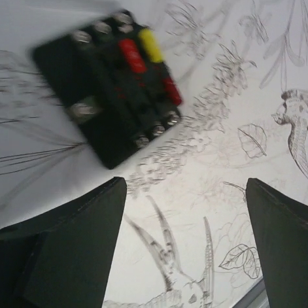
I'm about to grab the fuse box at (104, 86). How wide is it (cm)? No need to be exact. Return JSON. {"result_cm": 7}
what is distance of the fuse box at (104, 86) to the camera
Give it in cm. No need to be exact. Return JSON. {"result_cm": 15}
